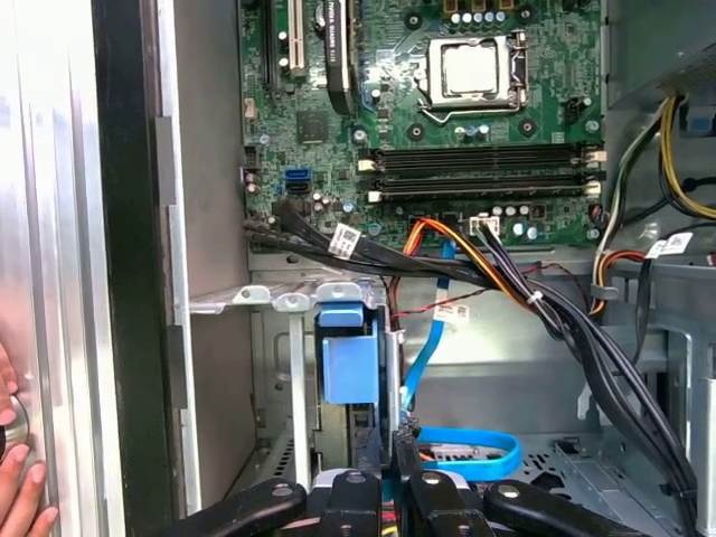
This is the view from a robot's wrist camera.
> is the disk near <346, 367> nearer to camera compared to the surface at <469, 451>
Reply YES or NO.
YES.
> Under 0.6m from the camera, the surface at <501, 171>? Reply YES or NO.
YES.
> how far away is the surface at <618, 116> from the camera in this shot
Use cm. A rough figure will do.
30cm.
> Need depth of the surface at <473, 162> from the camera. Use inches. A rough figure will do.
12in.
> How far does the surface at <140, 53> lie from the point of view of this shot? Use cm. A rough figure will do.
15cm.
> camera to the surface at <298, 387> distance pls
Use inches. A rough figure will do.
7in.
